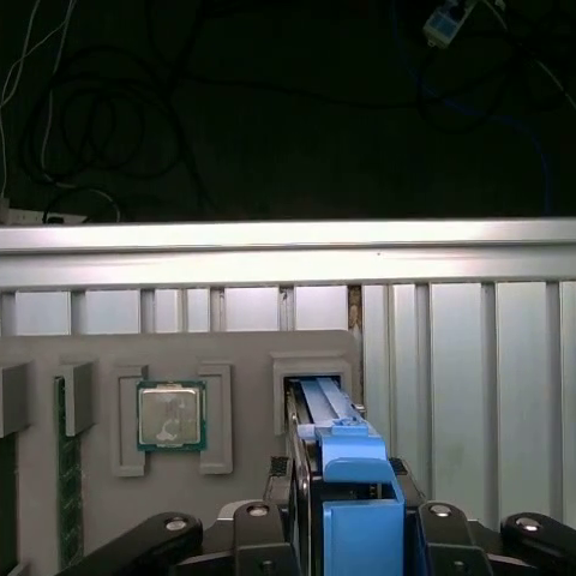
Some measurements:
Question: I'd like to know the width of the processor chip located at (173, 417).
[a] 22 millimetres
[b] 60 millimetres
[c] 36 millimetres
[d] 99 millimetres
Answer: c

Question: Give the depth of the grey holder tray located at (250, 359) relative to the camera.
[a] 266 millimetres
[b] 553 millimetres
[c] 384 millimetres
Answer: a

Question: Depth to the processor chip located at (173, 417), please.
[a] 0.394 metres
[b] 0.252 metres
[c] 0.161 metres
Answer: b

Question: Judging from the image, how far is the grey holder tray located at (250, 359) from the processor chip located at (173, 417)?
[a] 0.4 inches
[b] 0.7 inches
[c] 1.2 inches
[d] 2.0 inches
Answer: d

